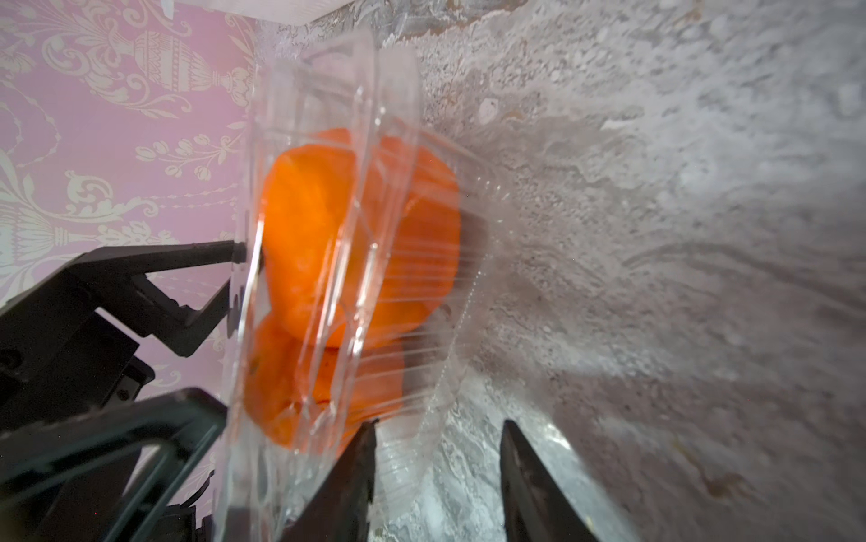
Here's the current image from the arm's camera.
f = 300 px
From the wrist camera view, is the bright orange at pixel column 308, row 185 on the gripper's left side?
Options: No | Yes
Yes
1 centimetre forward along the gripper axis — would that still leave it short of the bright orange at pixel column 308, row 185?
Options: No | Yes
Yes
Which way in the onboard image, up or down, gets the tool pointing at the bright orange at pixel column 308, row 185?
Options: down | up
up
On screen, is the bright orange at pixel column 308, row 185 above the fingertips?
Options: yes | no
yes
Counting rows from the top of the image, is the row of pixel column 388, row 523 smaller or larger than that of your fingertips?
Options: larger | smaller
larger
